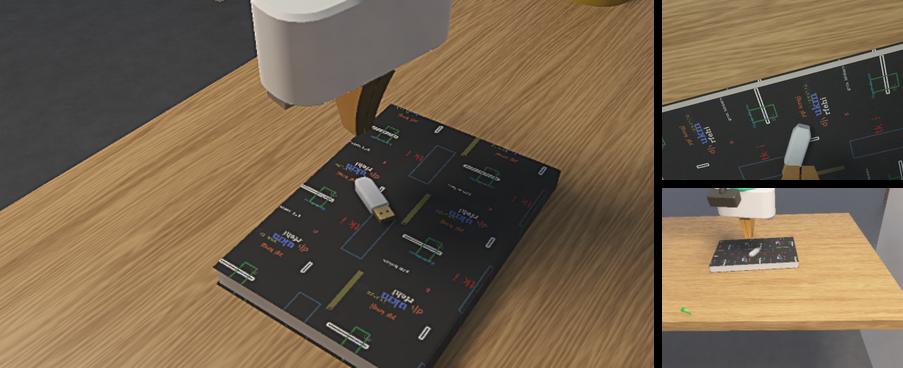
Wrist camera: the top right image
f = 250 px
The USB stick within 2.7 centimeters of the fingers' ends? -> no
